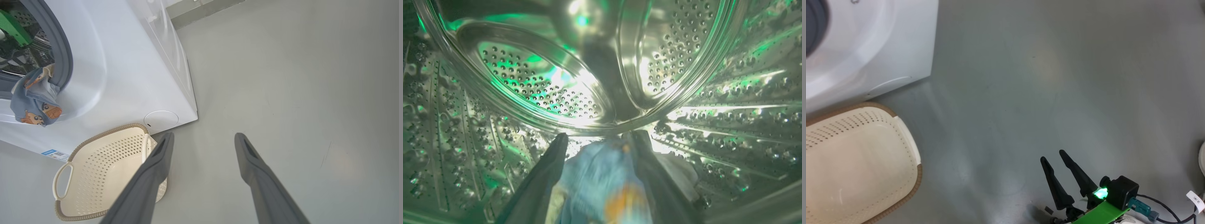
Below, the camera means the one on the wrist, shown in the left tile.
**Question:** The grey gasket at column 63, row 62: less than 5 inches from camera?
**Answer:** No.

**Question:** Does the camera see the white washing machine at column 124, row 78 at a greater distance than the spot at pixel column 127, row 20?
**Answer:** Yes.

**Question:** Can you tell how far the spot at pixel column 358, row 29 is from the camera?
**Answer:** About 20.5 inches.

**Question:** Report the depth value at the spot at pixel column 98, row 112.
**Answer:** About 16.2 inches.

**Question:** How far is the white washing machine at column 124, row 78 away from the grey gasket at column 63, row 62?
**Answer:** About 4.6 inches.

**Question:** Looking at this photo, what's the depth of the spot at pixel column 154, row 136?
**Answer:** About 22.0 inches.

